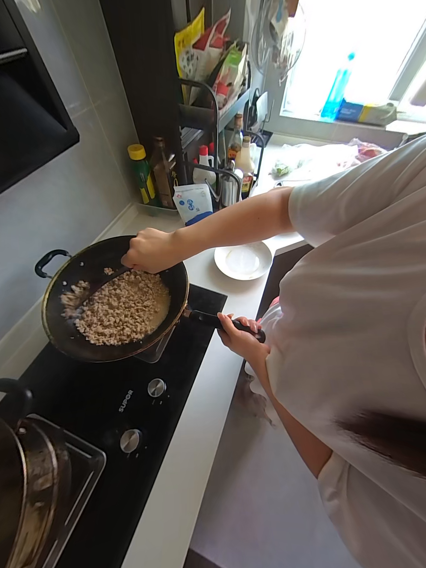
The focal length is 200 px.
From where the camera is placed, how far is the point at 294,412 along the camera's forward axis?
28.8 centimetres

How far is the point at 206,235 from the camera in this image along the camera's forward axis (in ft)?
1.128

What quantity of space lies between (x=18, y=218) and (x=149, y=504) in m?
0.710

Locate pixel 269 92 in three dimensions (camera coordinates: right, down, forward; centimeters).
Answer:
(27.2, -92.1, 96.9)

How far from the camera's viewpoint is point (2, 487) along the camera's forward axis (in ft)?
1.130

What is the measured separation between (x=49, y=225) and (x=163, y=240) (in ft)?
1.387

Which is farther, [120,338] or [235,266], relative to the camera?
[235,266]

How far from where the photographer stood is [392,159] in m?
0.229

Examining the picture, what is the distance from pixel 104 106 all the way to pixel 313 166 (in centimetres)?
90.1

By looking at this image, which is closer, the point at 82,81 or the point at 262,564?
the point at 82,81

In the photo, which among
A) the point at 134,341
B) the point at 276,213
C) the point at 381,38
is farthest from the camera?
the point at 381,38

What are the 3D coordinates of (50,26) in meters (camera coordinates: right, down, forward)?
(-0.326, -0.517, 0.405)

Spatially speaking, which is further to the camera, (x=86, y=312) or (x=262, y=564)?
(x=262, y=564)

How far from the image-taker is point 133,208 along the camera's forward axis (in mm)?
795

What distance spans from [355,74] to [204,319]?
50.84 inches

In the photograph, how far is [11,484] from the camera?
344mm

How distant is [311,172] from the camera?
0.986m

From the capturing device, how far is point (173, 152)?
0.691 meters

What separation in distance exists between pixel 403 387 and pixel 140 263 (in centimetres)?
36.1

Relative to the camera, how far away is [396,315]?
189 millimetres

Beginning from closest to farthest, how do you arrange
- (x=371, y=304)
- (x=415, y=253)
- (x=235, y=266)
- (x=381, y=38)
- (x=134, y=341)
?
(x=415, y=253) → (x=371, y=304) → (x=134, y=341) → (x=235, y=266) → (x=381, y=38)

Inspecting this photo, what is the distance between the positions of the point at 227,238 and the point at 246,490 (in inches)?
51.42

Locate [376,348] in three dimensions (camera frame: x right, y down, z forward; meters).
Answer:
(0.160, 0.063, 0.198)
